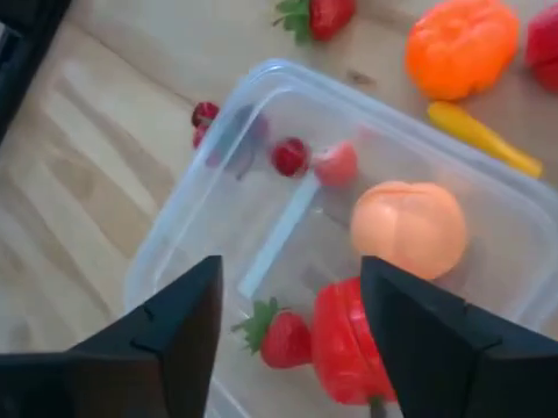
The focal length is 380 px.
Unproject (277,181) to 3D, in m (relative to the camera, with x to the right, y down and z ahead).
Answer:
(-0.001, -0.019, 0.263)

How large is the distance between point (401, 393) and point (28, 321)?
40.4cm

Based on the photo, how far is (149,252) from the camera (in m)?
0.22

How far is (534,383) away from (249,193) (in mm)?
230

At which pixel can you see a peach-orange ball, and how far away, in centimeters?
(407,226), 17.3 centimeters

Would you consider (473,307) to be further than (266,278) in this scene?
No

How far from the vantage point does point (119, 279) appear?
12.55 inches

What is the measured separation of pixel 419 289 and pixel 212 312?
47 millimetres

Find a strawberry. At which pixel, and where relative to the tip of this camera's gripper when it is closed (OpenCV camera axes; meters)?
(285,338), offset (-0.004, 0.054, 0.102)

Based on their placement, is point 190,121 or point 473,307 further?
point 190,121

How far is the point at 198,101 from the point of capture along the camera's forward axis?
30.8 cm

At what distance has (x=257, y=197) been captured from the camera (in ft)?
0.88

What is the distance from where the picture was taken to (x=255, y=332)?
8.98 inches

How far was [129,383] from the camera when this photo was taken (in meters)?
0.04

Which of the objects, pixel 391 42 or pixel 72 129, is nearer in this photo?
pixel 391 42

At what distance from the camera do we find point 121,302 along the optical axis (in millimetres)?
313

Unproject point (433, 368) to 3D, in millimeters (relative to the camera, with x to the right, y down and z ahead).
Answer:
(30, 31, 74)

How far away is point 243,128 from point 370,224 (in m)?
0.09

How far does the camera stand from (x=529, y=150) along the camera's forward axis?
0.20 metres
